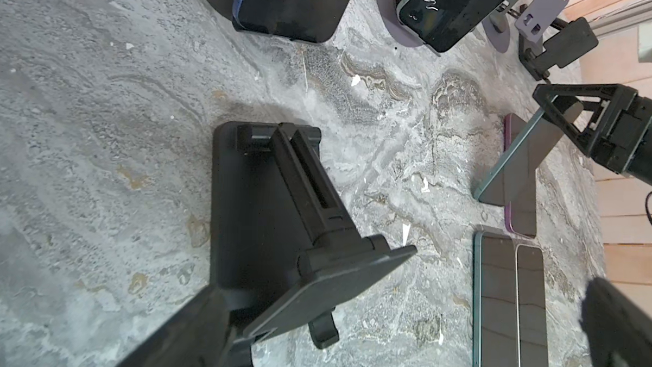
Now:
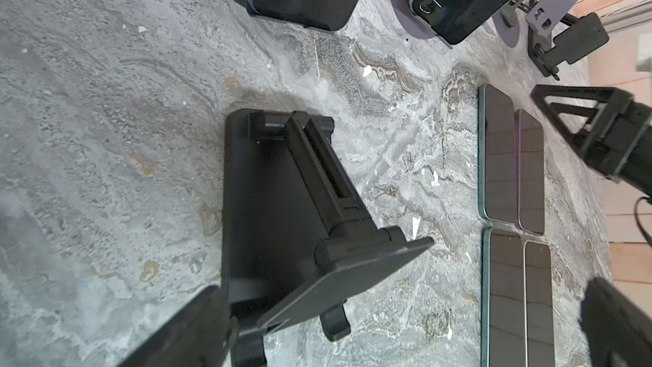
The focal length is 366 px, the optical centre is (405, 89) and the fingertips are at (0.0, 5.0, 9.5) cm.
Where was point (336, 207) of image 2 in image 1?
[320, 217]
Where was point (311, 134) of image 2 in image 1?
[297, 145]
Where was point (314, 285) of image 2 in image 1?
[296, 295]
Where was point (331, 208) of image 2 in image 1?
[316, 218]
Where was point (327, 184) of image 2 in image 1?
[311, 194]
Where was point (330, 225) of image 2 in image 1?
[314, 235]
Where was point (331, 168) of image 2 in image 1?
[316, 178]
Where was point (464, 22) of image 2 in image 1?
[457, 27]
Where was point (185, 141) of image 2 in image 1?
[173, 155]
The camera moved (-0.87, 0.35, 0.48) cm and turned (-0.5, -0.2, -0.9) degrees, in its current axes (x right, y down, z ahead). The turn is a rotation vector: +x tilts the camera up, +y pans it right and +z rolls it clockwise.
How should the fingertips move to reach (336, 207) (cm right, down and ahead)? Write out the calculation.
In image 1: (320, 217)
Lens distortion: small
Corrected for the turn = (320, 217) rotated by (0.5, 0.2, 0.9) degrees = (320, 212)
Shift in x = 320 - 336 = -16 px
Pixels from centre = 320 - 405 = -85 px
Depth = (focal length * move right - pixels from centre * move ahead) / shift = (366 * (-0.87) - (-85) * 0.48) / (-16) = (-318.42 - (-40.8)) / (-16) = -277.62 / (-16) = 17.4 cm
Right of the camera: about -3.3 cm
Down from the camera: about 5.2 cm
From the fingertips = (right, down, depth) - fingertips = (-3.3, 5.2, 17.4) - (0.0, 5.0, 9.5) = (-3.3, 0.2, 7.9) cm
Is that point where the fingertips would close? no
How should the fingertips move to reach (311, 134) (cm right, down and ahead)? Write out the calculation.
In image 1: (297, 145)
Lens distortion: small
Corrected for the turn = (297, 145) rotated by (0.5, 0.2, 0.9) degrees = (298, 140)
Shift in x = 298 - 311 = -13 px
Pixels from centre = 298 - 405 = -107 px
Depth = (focal length * move right - pixels from centre * move ahead) / shift = (366 * (-0.87) - (-107) * 0.48) / (-13) = (-318.42 - (-51.36)) / (-13) = -267.06 / (-13) = 20.5 cm
Right of the camera: about -5.3 cm
Down from the camera: about 2.3 cm
From the fingertips = (right, down, depth) - fingertips = (-5.3, 2.3, 20.5) - (0.0, 5.0, 9.5) = (-5.3, -2.7, 11.0) cm
Is that point where the fingertips would close? no
